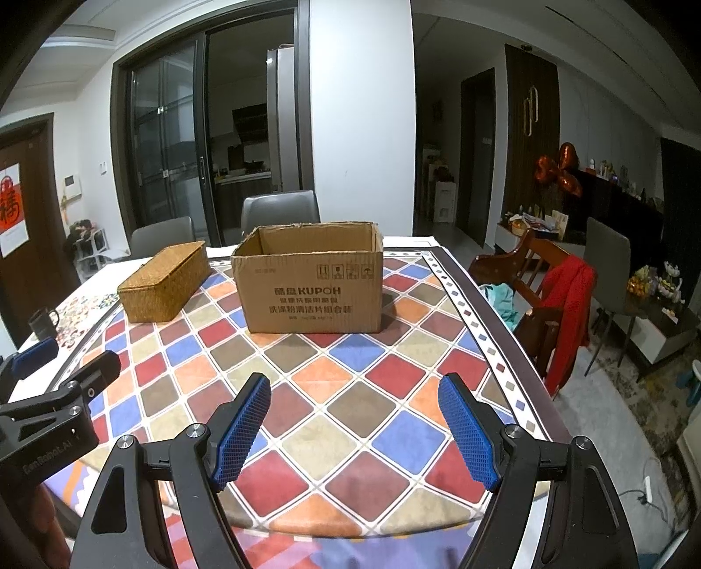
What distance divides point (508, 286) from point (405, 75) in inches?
50.80

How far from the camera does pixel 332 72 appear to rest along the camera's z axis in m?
1.101

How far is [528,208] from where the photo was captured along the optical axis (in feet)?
7.201

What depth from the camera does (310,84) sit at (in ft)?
3.727

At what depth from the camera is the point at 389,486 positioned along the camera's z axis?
0.233 metres

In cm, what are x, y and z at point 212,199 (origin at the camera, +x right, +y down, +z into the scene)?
(-96.3, -68.9, 155.8)

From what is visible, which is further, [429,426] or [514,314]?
[514,314]

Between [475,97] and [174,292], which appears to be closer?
[174,292]

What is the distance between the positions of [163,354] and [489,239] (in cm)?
297.1

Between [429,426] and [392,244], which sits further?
[392,244]

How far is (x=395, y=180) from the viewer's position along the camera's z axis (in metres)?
1.470

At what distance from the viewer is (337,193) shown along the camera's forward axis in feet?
4.935

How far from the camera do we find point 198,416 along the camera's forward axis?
30.4 centimetres

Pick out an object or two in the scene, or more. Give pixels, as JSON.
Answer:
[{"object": "wooden chair", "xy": [532, 284]}]

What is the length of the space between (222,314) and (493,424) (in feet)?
1.783

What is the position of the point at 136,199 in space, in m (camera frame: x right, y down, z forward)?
(-1.715, -0.802, 1.490)

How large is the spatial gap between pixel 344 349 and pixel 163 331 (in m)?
0.387

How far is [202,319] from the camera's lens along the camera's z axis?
500mm
